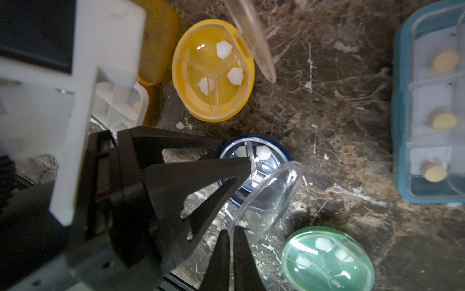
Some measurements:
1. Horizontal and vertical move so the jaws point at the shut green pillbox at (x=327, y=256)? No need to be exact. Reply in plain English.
Pointing the fingers straight at the shut green pillbox at (x=327, y=256) calls for a shift of 90 mm to the right and 72 mm down.
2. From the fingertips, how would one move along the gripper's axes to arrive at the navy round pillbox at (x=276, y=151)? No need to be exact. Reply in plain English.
In the tool frame, the navy round pillbox at (x=276, y=151) is offset from the fingertips by 37 mm to the right, 22 mm up and 57 mm forward.
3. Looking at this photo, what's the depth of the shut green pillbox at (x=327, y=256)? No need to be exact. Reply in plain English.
The depth of the shut green pillbox at (x=327, y=256) is 156 mm.
